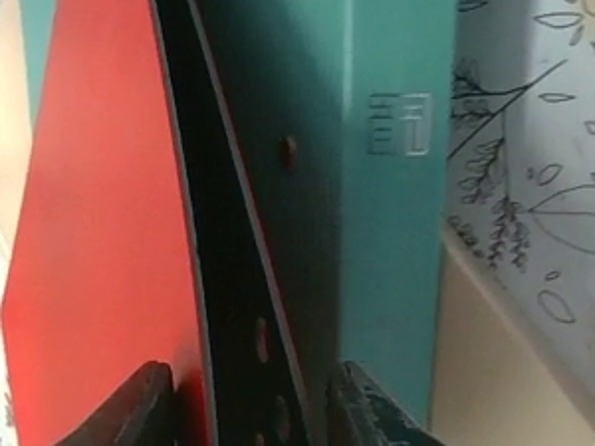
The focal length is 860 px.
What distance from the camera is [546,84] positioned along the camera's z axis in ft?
0.600

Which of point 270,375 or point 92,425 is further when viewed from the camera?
point 270,375

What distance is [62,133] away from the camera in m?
0.260

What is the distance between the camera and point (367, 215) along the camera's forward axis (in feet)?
0.587

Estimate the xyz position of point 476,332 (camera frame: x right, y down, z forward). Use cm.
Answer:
(3.8, 2.3, 18.3)

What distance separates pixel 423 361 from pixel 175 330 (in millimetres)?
69

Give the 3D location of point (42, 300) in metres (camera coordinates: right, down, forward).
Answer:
(-0.093, 0.028, 0.306)

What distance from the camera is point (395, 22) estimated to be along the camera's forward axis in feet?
0.553

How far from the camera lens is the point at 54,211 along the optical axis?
10.95 inches

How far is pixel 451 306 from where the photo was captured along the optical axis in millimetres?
187

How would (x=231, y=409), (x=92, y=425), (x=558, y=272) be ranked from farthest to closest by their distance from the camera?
(x=558, y=272)
(x=231, y=409)
(x=92, y=425)

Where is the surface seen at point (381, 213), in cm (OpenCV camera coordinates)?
(1.7, -0.2, 17.9)

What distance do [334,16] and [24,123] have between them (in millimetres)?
257

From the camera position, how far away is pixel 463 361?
187 millimetres

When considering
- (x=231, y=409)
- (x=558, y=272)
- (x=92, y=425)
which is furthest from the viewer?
(x=558, y=272)

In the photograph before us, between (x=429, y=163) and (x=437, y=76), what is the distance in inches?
0.69

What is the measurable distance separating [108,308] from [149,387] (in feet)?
0.265

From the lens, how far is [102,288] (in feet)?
0.693

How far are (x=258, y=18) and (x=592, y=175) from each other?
0.080 metres

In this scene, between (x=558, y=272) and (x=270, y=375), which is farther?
(x=558, y=272)

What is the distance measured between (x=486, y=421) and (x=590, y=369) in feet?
0.079

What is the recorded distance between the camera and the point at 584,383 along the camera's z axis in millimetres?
182
